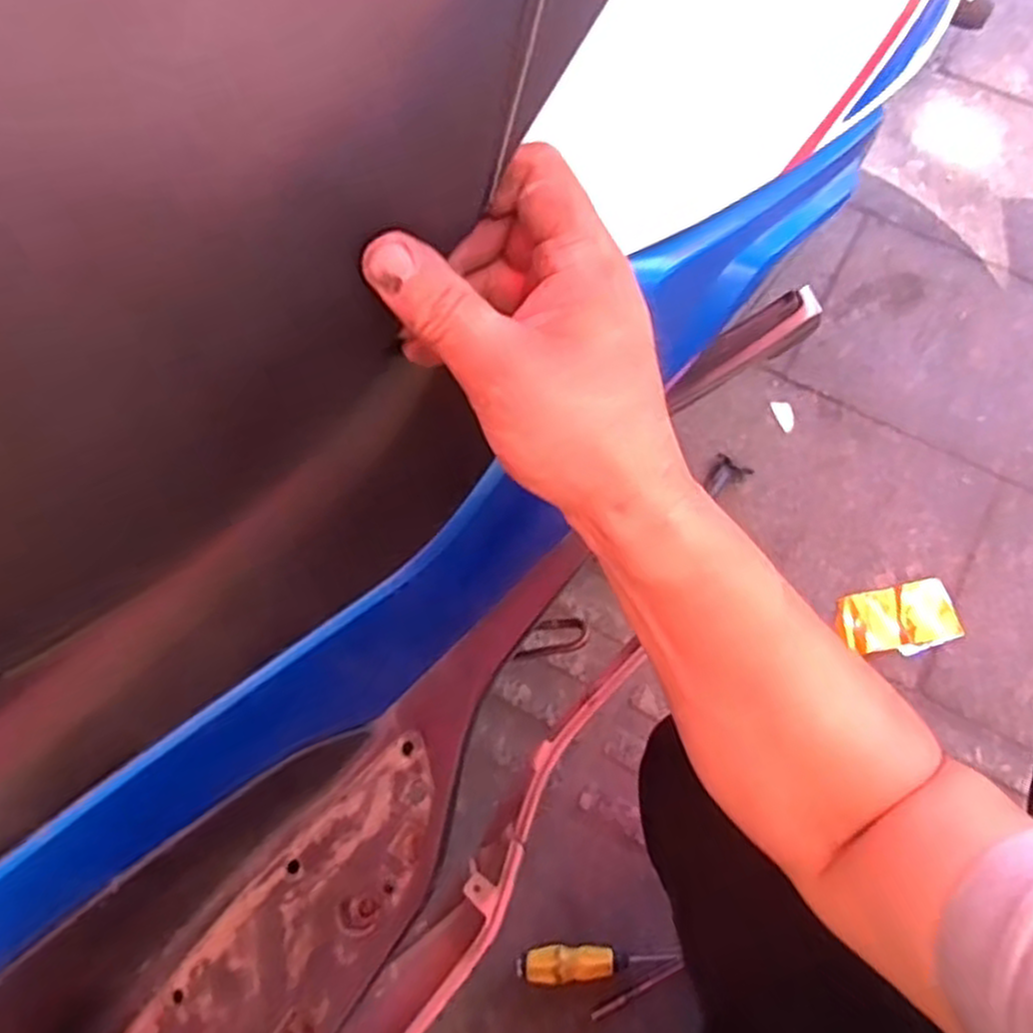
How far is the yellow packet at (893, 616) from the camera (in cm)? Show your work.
Endpoints: (839, 634), (956, 609)
Physical size ≈ 14.1 cm
Size in the image = √((956 - 839)² + (634 - 609)²) = 120 px
Focal length ≈ 780 px
Distance from the camera = focal length × physical size / size in the image = 780 × 14.1 / 120 = 91.7 cm
